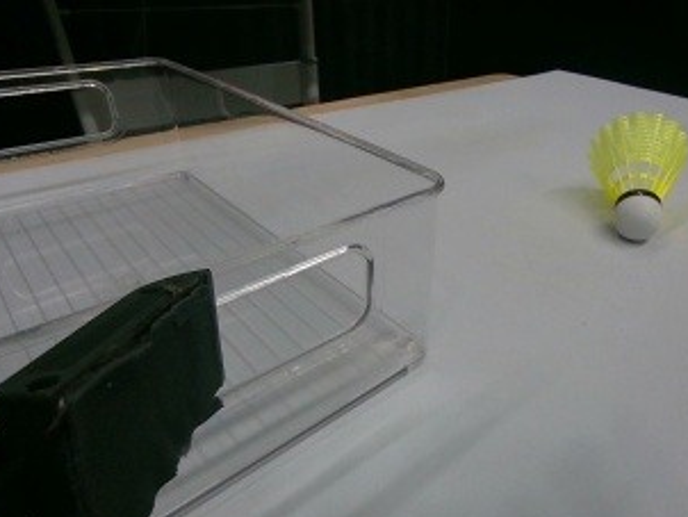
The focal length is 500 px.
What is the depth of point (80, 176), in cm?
33.9
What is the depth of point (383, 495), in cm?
15.5
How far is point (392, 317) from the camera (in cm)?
17.8
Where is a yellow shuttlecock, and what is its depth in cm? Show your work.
Position in the image: (639, 144)
Edge pixels: (592, 154), (671, 187)
Apparent size = √((671 − 592)² + (187 − 154)²) = 86 px
Real size ≈ 5.5 cm
Depth = focal length × real size ÷ apparent size = 500 × 5.5 ÷ 86 = 32.0 cm
